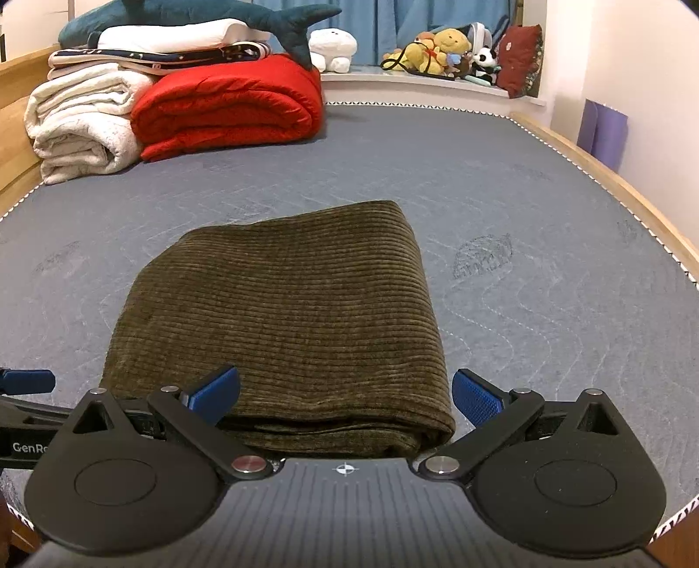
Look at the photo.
Operator: Can you tell how far the surface at [124, 128] is from the camera? A rough figure will do.
Robot: Around 78cm.
Operator: Please report the distance between the lens and the surface at [164, 190]. A rough figure will do.
Robot: It's roughly 70cm from the lens.
Operator: What's the range from the camera to the surface at [592, 199]? A rough figure will do.
Robot: Close to 74cm.
Operator: Find the difference in distance from the camera, the surface at [319, 292] versus the surface at [489, 432]. A rough figure will do.
Robot: It's 28cm deeper.
Operator: Distance of the surface at [280, 445] from camera < 11cm?
Robot: no
